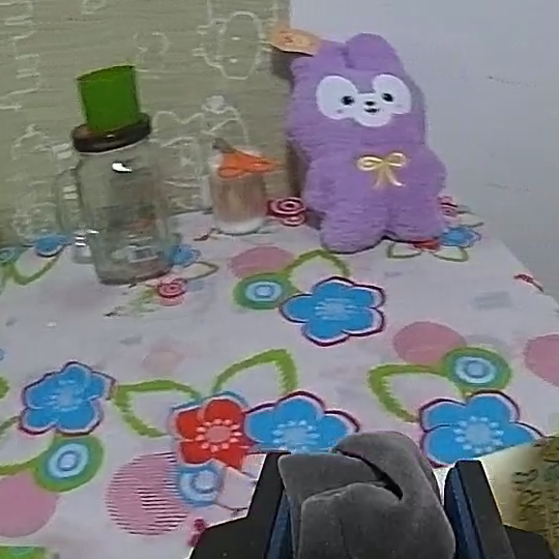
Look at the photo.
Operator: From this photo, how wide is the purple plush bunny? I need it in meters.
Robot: 0.119 m
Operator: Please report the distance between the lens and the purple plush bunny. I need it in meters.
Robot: 0.567 m
